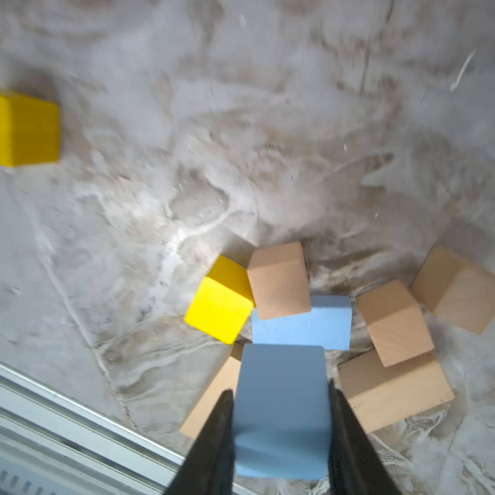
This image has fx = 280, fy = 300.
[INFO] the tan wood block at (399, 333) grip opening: 0.029 meters
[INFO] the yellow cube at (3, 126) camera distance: 0.125 meters
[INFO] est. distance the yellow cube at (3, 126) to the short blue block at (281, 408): 0.163 meters
